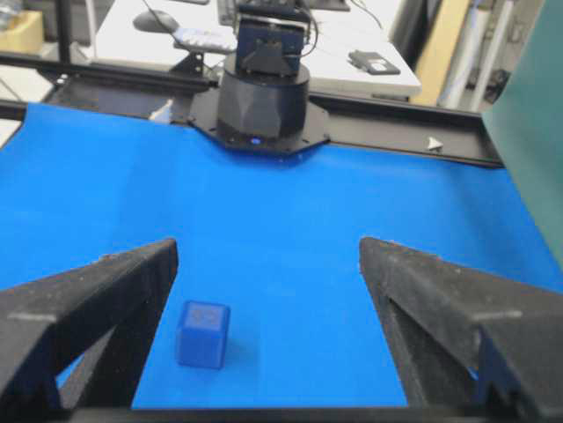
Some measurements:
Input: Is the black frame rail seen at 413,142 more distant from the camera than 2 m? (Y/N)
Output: N
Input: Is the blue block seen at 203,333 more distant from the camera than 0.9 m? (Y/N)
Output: N
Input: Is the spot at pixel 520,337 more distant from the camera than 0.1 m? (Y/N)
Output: N
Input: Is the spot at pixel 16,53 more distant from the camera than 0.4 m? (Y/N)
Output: Y
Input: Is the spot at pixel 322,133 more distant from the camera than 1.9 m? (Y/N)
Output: N
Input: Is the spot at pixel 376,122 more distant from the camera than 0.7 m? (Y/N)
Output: Y
